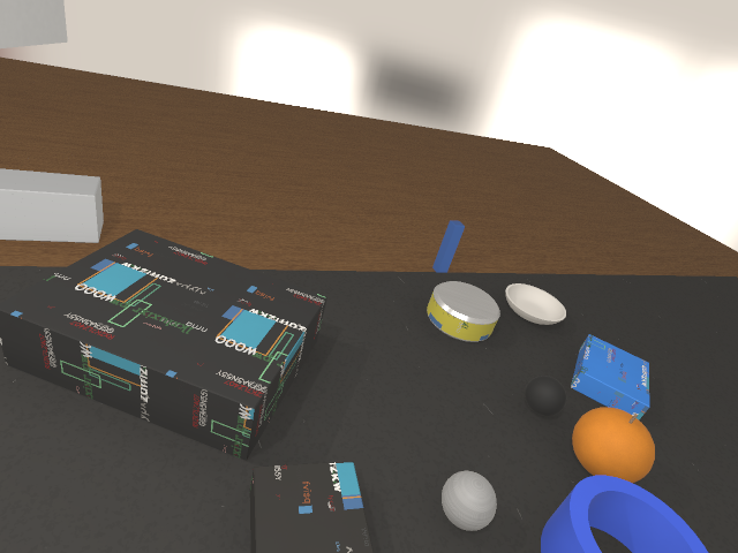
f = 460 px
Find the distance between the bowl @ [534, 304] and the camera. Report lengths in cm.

65.1 centimetres

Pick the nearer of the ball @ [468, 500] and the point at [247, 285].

The ball @ [468, 500]

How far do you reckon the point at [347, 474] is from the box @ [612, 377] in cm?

34.2 centimetres

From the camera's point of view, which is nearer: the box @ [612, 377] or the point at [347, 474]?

The point at [347, 474]

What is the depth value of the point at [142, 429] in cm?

34.8 centimetres

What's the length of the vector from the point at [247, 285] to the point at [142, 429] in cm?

14.9 centimetres

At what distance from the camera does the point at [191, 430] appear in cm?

34.5 centimetres

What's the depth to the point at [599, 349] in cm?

55.1 centimetres

